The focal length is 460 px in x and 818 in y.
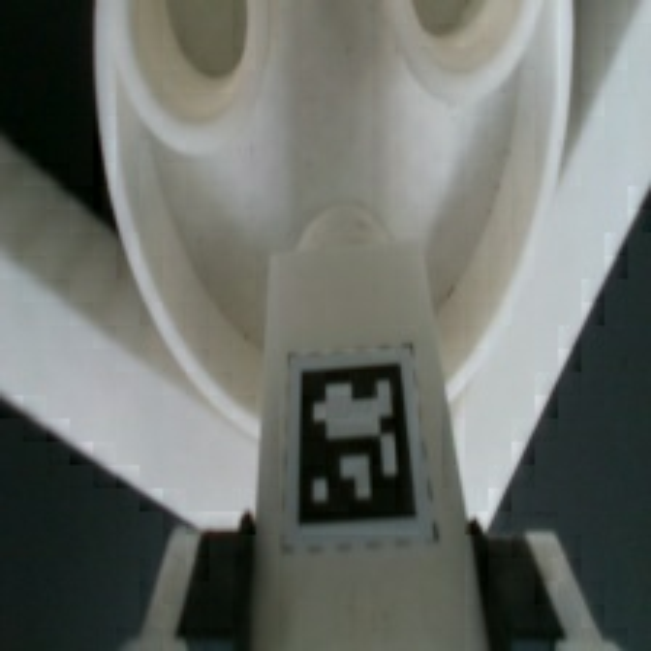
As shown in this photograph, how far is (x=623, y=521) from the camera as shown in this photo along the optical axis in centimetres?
17.6

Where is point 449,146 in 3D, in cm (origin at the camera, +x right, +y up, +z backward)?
(3.3, 2.7, -12.8)

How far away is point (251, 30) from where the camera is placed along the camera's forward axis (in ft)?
0.336

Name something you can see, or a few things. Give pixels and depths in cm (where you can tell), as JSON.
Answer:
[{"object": "seat", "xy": [321, 132], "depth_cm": 12.5}, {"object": "leg block", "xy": [356, 408]}]

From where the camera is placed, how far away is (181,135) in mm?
101

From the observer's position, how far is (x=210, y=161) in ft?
0.410

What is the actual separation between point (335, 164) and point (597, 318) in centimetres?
9.5

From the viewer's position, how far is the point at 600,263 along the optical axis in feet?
0.382

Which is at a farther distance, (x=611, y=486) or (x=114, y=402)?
(x=611, y=486)

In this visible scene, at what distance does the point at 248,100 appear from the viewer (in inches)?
4.06

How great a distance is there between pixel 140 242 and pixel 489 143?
9.2 cm

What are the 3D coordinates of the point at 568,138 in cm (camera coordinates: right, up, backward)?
(5.8, 2.5, -11.2)

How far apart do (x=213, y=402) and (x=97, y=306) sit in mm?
32

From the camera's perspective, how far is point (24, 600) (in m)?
0.165

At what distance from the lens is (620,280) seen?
15.1 centimetres

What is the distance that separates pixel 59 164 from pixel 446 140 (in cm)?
10.9

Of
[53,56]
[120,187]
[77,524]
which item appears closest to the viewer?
[120,187]

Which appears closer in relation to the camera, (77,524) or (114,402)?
(114,402)
